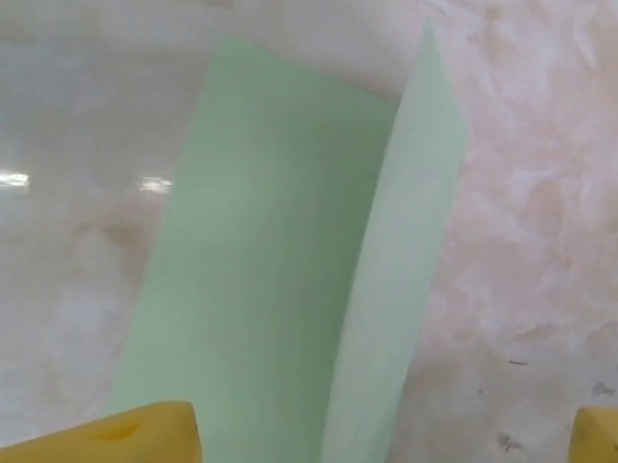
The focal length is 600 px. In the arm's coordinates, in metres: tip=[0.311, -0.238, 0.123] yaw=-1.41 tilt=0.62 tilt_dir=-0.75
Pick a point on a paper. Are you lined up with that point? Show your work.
Paper: pixel (269, 271)
Spot straight below the gripper: (214, 294)
Offset right in the image ≈ 0.018 m
Offset up in the image ≈ 0.006 m
Image right, in the arm's axes = (cos(yaw), sin(yaw)) = (cos(-1.41), sin(-1.41)) = (0.160, -0.987)
Image up, in the arm's axes = (-sin(yaw), cos(yaw)) = (0.987, 0.160)
Move = offset right × image right + offset up × image up = 0.018 × (0.160, -0.987) + 0.006 × (0.987, 0.160) = (0.009, -0.017) m
Goal = tip + move = (0.311, -0.238) + (0.009, -0.017) = (0.320, -0.255) m
Length of the move = √(0.009² + (-0.017)²) = 0.019 m
Lined up (within 0.02 m)? 0.019 < 0.02, so yes
